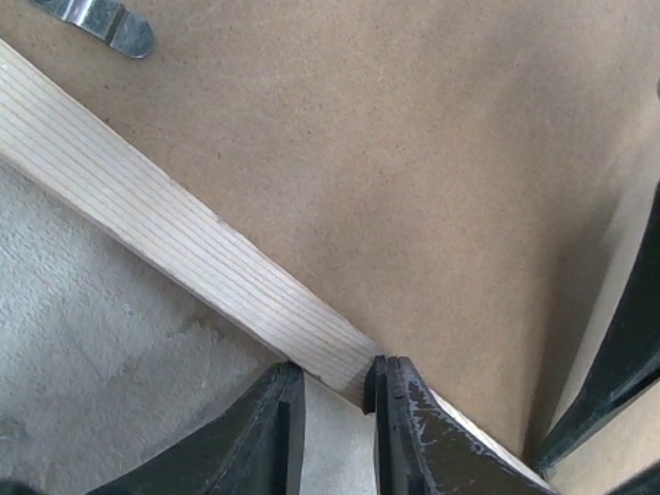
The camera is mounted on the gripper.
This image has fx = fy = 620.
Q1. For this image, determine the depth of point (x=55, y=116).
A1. 0.111 m

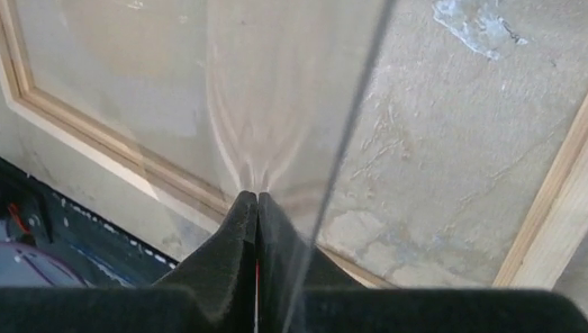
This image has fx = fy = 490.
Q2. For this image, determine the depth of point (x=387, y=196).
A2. 0.260 m

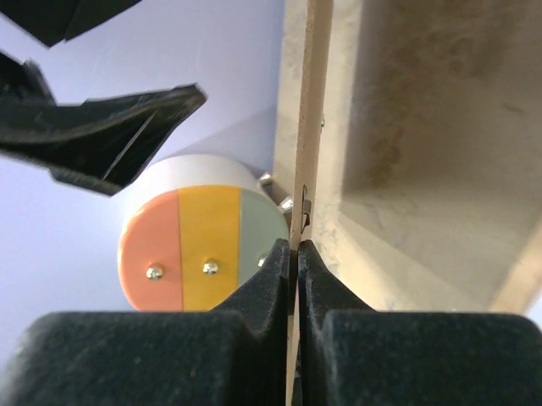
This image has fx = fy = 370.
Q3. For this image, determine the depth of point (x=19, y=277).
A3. 0.605 m

